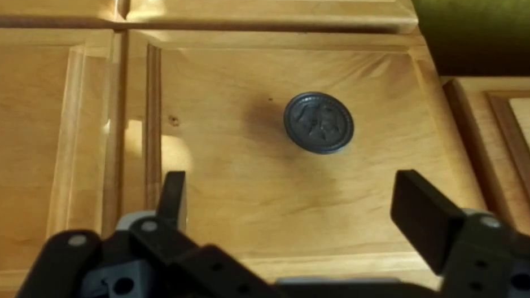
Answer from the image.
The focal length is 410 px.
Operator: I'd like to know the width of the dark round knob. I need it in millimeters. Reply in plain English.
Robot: From the image, the width of the dark round knob is estimated at 31 millimeters.
